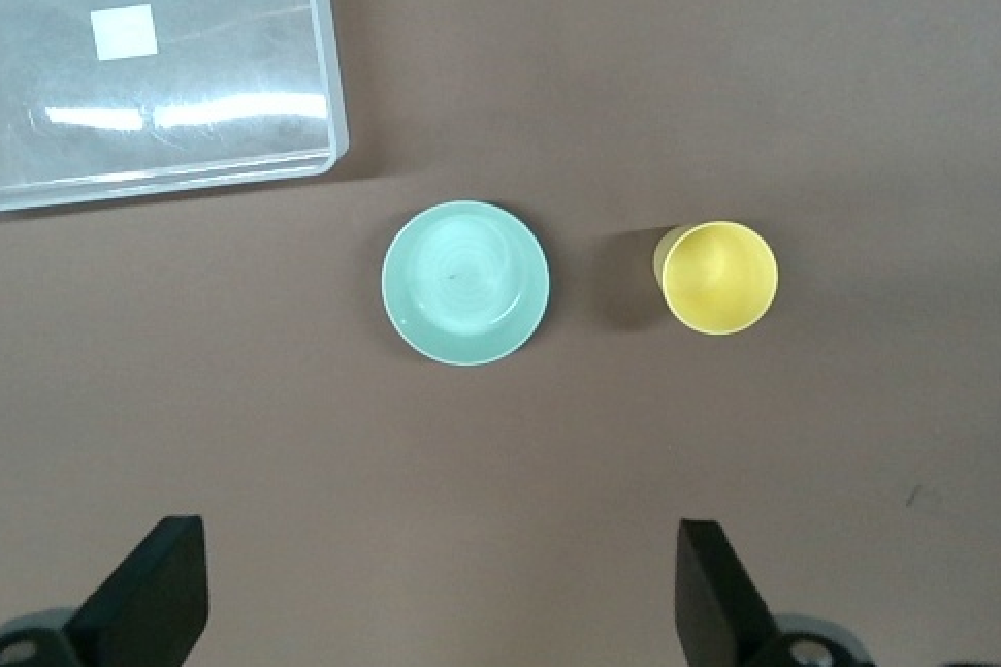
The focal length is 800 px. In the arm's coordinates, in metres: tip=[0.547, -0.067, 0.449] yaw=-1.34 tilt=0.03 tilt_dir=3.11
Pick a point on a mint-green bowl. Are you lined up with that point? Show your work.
Mint-green bowl: at (465, 265)
Where the gripper would land: (482, 280)
Offset right in the picture ≈ -0.013 m
Offset up in the picture ≈ 0.012 m
Picture right, in the arm's axes = (cos(yaw), sin(yaw)) = (cos(-1.34), sin(-1.34)) = (0.229, -0.973)
Picture up, in the arm's axes = (-sin(yaw), cos(yaw)) = (0.973, 0.229)
Move = offset right × picture right + offset up × picture up = -0.013 × (0.229, -0.973) + 0.012 × (0.973, 0.229) = (0.009, 0.015) m
Target = tip + move = (0.547, -0.067) + (0.009, 0.015) = (0.556, -0.052) m
Distance to move = √(0.009² + 0.015²) = 0.017 m
Lined up (within 0.02 m)? 0.017 < 0.02, so yes
